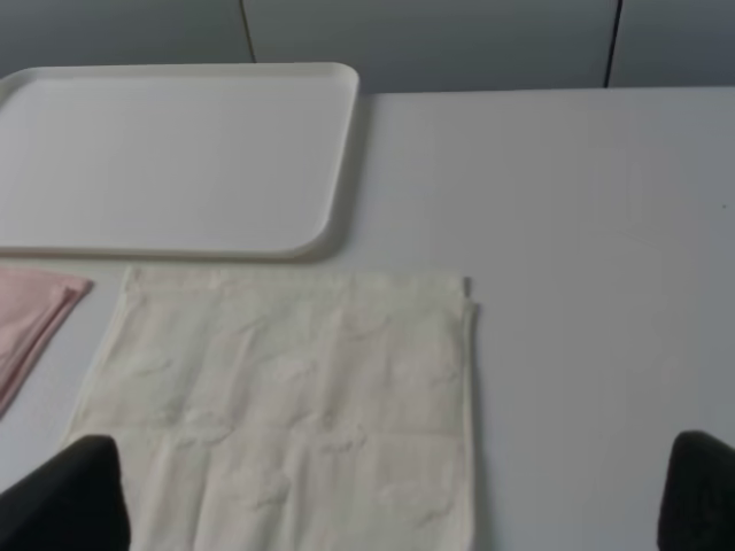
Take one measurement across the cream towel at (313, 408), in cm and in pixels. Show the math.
True size ~ 24.6 cm
Edges: (76, 408), (470, 408)
Apparent size = 470 - 76 = 394 px
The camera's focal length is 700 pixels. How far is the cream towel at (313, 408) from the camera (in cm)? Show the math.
Depth = focal length * true size / apparent size = 700 * 24.6 / 394 = 43.7 cm
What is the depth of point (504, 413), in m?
0.42
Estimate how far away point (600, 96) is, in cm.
63.3
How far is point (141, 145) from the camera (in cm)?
62.8
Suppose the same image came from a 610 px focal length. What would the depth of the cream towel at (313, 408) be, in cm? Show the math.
Depth = focal length * true size / apparent size = 610 * 24.6 / 394 = 38.1 cm
